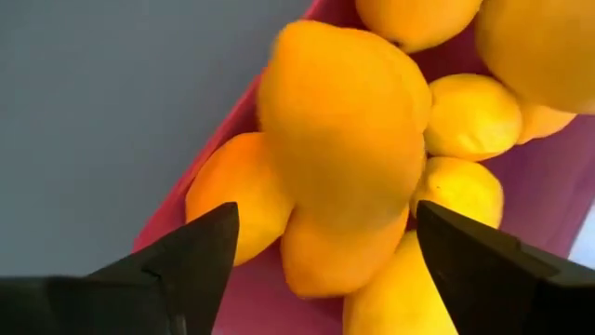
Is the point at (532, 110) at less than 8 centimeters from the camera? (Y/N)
N

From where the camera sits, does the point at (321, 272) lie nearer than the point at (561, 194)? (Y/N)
Y

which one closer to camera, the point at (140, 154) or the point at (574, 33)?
Should be the point at (574, 33).

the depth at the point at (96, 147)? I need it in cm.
It's 15.0 centimeters away.

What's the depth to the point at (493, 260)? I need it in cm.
I'd say 7.1 centimeters.

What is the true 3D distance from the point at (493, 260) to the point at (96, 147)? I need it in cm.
17.0 centimeters

